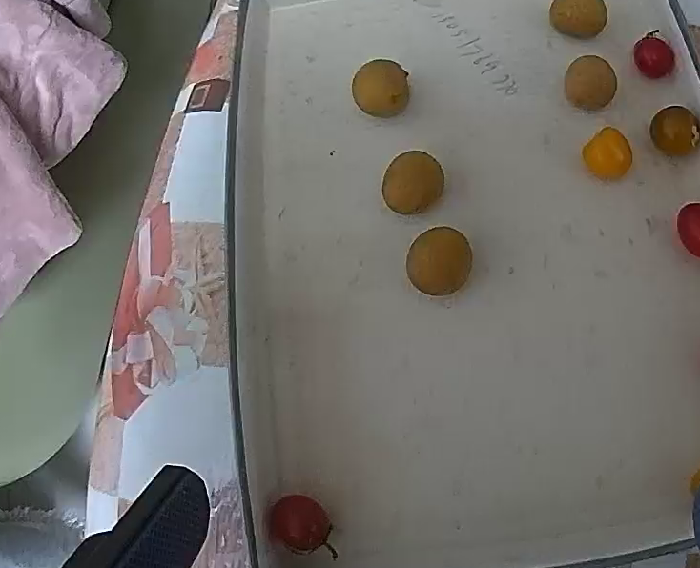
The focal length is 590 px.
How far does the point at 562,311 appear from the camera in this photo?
0.230 meters

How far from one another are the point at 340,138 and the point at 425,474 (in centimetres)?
15.6

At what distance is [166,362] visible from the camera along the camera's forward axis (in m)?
0.264

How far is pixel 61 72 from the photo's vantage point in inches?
19.16

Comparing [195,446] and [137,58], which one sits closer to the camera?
[195,446]

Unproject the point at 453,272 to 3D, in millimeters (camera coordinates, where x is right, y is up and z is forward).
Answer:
(40, 5, 225)

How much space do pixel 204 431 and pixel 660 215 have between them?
0.733 ft

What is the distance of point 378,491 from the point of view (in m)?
0.229

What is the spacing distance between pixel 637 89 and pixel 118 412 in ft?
0.966

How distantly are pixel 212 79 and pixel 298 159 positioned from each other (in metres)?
0.079

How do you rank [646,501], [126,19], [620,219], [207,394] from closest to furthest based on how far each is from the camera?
[646,501] → [620,219] → [207,394] → [126,19]

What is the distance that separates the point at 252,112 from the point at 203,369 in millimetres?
122

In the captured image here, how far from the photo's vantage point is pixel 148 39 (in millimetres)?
741

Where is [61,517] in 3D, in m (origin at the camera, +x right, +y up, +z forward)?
(-0.410, -0.311, 0.698)

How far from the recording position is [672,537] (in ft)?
0.596

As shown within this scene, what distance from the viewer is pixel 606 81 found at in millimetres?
234

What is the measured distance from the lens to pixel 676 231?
228 mm

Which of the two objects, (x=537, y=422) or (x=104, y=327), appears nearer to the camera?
(x=537, y=422)

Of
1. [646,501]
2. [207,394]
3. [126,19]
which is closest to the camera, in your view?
[646,501]

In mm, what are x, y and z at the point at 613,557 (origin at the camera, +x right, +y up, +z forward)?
(90, -98, 176)

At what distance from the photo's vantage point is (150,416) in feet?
0.850

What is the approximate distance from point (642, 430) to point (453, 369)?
0.270 feet

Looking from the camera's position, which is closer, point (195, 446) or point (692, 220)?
point (692, 220)
